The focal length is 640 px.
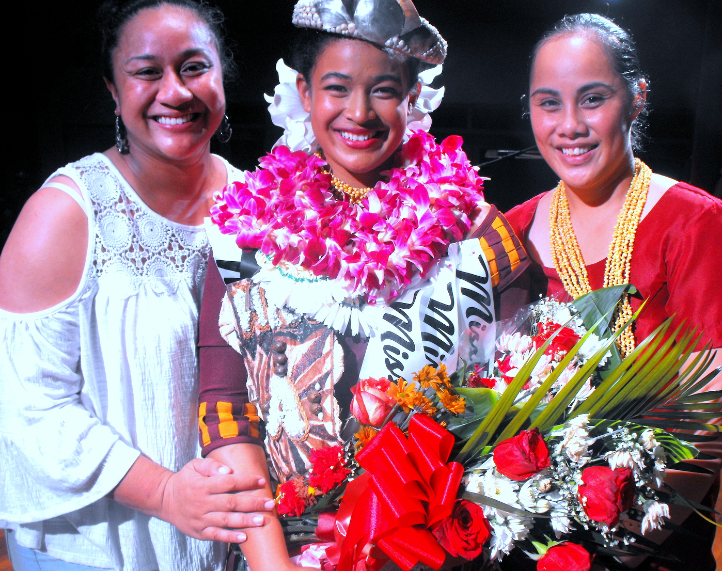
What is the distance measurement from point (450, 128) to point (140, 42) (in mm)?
645

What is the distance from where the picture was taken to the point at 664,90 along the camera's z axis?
4.09 ft

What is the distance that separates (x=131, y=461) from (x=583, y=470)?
0.83 metres

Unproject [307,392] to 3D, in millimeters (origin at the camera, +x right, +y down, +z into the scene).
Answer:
(-94, 187, 1119)

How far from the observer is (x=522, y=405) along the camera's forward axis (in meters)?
0.96

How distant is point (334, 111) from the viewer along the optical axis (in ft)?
3.54

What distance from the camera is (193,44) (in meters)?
1.20

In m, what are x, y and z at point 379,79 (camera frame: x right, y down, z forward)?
(0.03, -0.34, 1.07)

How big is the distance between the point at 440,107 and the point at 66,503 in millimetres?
1103

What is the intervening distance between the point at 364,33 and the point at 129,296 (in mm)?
640

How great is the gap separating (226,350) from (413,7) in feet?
2.23

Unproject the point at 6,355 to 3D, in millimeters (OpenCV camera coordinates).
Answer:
(-647, 128, 1171)

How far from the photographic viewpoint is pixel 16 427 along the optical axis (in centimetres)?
121

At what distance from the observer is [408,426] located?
959mm

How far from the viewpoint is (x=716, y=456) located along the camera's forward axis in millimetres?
1062

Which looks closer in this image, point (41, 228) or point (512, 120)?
point (41, 228)

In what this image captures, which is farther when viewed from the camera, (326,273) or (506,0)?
(506,0)

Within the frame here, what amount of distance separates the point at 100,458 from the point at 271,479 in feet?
1.08

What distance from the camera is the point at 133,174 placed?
1.24m

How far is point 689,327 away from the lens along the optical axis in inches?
40.8

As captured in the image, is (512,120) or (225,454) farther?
(512,120)
